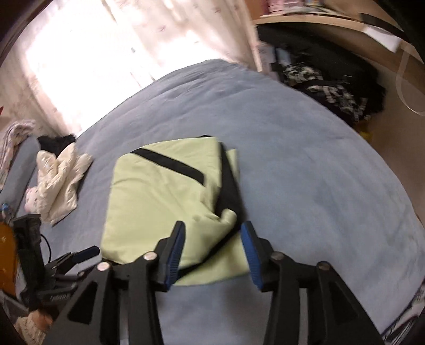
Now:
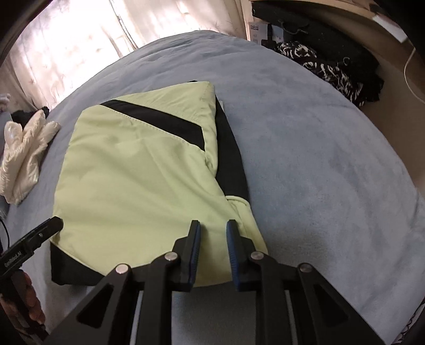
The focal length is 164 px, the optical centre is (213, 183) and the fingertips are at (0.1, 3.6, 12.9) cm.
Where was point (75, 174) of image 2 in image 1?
[118, 209]
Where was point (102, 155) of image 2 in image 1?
[137, 194]
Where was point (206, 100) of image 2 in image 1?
[212, 155]
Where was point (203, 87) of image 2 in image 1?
[210, 143]
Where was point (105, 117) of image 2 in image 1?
[138, 164]
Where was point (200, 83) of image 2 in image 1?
[209, 139]
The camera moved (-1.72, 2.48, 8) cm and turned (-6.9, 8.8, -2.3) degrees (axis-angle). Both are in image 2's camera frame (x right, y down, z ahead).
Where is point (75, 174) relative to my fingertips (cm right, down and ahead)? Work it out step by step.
In image 1: (118, 209)
Lens distortion: too large to triangulate
Depth by eye ≈ 17.6 cm
Right of the camera ≈ -20.2 cm
Down from the camera ≈ -1.3 cm
Offset = (right, down, depth) - fingertips = (-20.2, -1.3, 17.6) - (0.1, 3.6, 12.9) = (-20.3, -4.9, 4.7) cm
Is that point where the fingertips would close? no
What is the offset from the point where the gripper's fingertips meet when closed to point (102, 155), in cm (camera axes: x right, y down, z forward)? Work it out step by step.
In image 1: (137, 194)
Lens distortion: too large to triangulate
Depth by eye ≈ 18.2 cm
Right of the camera ≈ -15.0 cm
Down from the camera ≈ -3.8 cm
Offset = (right, down, depth) - fingertips = (-15.0, -3.8, 18.2) - (0.1, 3.6, 12.9) = (-15.1, -7.4, 5.3) cm
Is that point where the fingertips would close? no
